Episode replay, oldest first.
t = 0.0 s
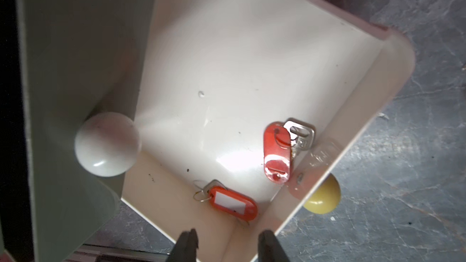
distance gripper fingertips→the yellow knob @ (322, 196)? 10.9 centimeters.
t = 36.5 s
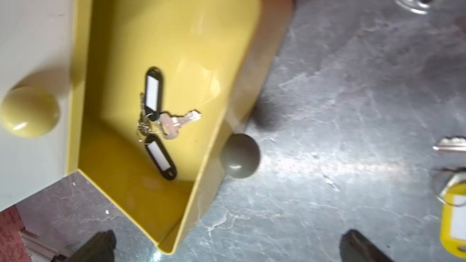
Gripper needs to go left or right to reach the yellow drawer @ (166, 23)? Left.
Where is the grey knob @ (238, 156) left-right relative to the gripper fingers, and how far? Right 0.9 centimeters.
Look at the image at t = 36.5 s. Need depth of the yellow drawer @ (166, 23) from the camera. 20.0 centimeters.
